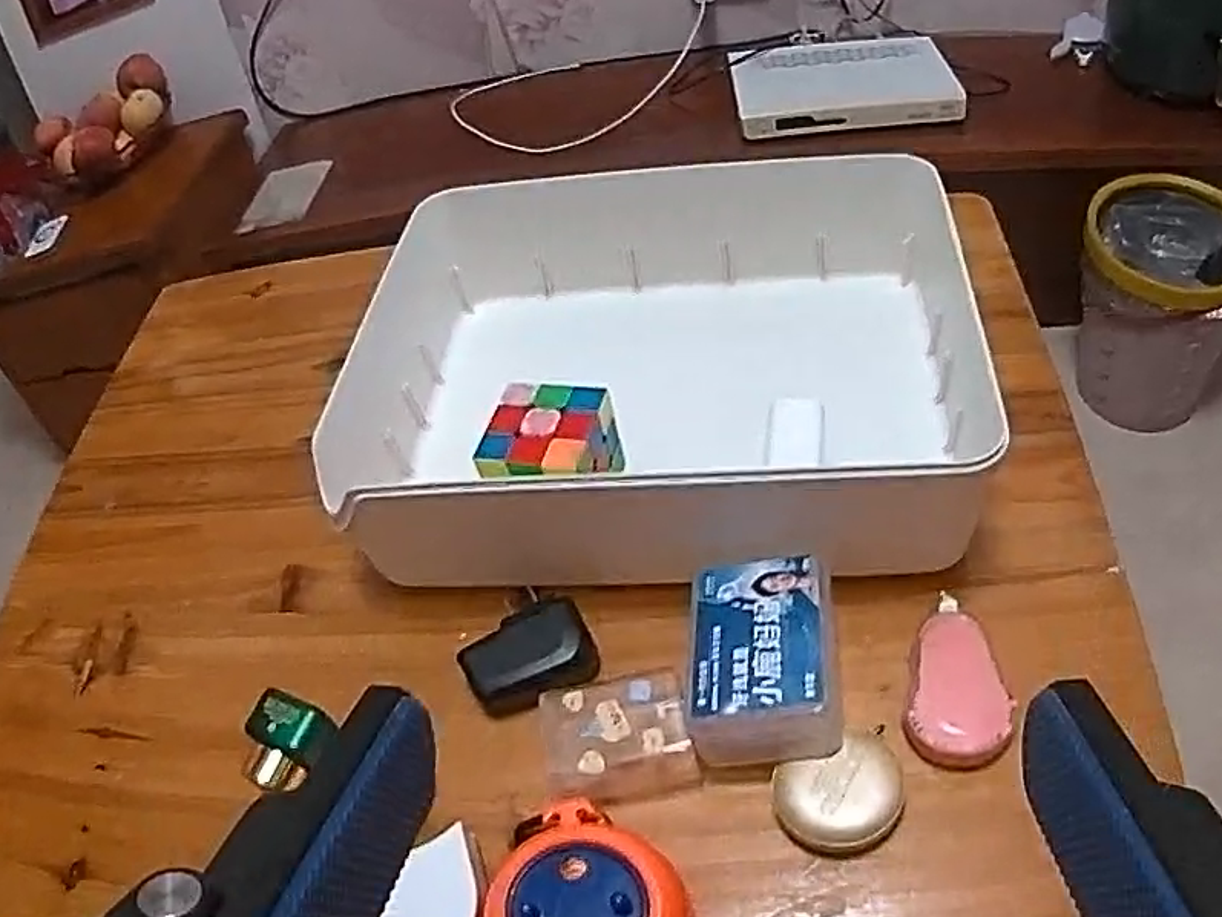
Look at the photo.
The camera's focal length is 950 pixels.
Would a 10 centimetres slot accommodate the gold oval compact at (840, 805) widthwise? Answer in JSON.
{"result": true}

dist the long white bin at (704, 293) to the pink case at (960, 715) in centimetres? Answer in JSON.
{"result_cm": 31.7}

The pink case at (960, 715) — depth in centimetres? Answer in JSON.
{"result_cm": 36.6}

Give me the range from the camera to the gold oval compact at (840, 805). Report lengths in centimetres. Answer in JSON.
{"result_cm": 34.4}

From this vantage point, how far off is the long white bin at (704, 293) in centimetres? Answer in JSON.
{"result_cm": 58.3}

